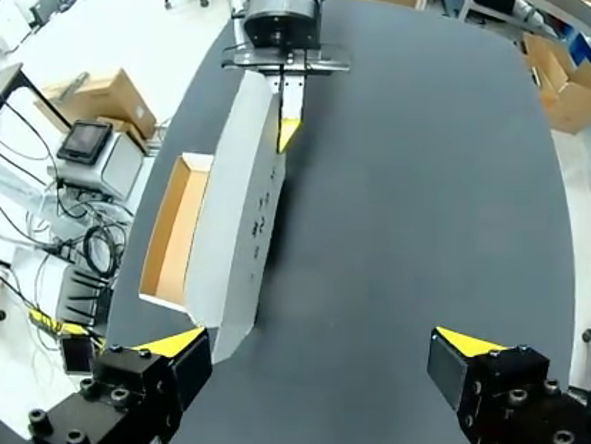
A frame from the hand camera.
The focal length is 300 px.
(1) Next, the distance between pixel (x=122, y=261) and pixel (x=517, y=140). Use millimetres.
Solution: 673
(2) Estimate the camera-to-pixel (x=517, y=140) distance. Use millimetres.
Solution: 411
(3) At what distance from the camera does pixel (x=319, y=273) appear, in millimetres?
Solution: 360
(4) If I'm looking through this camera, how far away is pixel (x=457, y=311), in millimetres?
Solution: 328
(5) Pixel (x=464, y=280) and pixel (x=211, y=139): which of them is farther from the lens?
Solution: pixel (x=211, y=139)
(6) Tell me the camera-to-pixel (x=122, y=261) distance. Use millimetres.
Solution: 382
